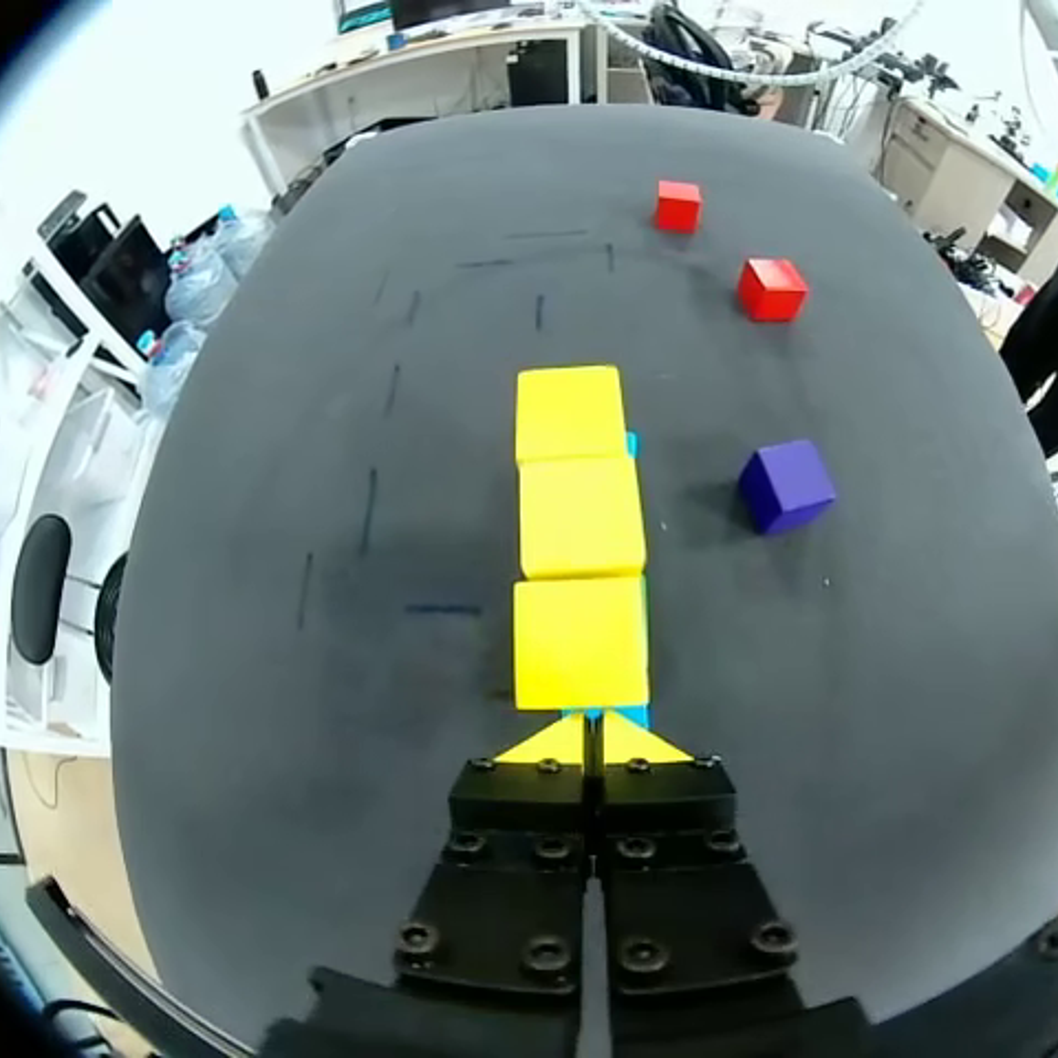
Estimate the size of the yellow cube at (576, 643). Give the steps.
True size ≈ 3.1 cm
Endpoints: (513, 646), (646, 641)
Size in pixels = √((646 - 513)² + (646 - 641)²) = 133 px
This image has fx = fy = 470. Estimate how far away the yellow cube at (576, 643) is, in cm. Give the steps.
Depth = focal length · true size / size in pixels = 470 · 3.1 / 133 = 11.0 cm
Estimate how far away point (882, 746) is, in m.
0.172
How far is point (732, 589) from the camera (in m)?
0.199
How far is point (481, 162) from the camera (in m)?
0.342
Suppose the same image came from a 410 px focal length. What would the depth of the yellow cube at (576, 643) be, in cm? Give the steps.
Depth = focal length · true size / size in pixels = 410 · 3.1 / 133 = 9.6 cm
